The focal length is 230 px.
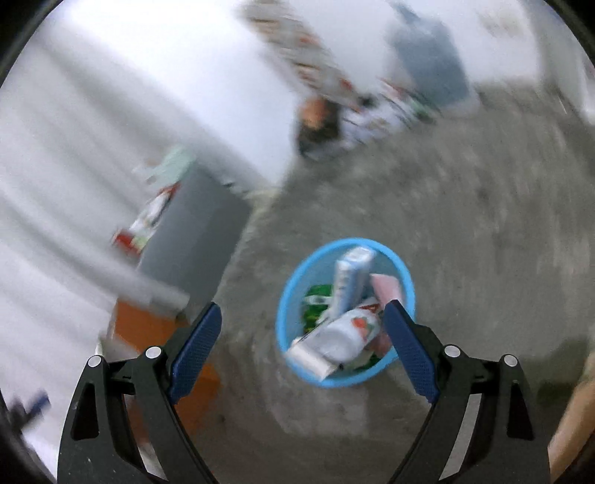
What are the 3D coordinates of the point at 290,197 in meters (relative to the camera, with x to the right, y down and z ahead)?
(-0.066, -0.208, 1.030)

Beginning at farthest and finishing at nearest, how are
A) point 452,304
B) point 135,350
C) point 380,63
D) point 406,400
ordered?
1. point 380,63
2. point 135,350
3. point 452,304
4. point 406,400

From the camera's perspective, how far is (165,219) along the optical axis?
2.819ft

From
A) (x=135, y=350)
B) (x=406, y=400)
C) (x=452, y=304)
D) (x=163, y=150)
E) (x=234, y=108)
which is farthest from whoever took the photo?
(x=163, y=150)

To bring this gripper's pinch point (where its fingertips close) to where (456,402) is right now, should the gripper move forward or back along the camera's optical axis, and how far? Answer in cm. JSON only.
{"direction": "back", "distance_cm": 8.6}

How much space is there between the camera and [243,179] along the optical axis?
3.795 feet

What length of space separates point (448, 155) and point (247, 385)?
954 millimetres

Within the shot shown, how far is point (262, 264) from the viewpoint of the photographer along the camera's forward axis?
0.885 meters

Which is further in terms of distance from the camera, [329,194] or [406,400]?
[329,194]

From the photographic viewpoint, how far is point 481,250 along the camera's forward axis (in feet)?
1.269

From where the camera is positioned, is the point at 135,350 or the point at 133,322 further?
the point at 133,322

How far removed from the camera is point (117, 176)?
2.960 ft

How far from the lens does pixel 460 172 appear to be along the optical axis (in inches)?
20.24

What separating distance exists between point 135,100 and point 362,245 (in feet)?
4.494

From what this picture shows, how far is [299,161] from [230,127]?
423mm

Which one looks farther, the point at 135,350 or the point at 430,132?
the point at 430,132

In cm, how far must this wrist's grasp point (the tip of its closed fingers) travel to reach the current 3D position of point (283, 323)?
29.8

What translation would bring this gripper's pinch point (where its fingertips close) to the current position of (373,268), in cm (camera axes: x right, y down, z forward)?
(12.0, 0.9, 25.4)

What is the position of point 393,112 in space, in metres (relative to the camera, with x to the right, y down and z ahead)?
(0.355, -0.518, 0.752)

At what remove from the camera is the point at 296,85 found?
3.611 feet

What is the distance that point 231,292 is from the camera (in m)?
0.926

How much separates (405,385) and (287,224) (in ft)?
2.370

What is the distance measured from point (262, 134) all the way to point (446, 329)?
1.127m

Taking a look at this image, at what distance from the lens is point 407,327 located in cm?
8.7

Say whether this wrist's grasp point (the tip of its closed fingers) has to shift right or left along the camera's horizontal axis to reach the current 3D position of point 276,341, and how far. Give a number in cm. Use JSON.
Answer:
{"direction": "left", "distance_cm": 8.6}

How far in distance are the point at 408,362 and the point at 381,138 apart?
3.085 feet

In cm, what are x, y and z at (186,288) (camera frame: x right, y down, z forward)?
(-54.5, 21.2, 93.1)
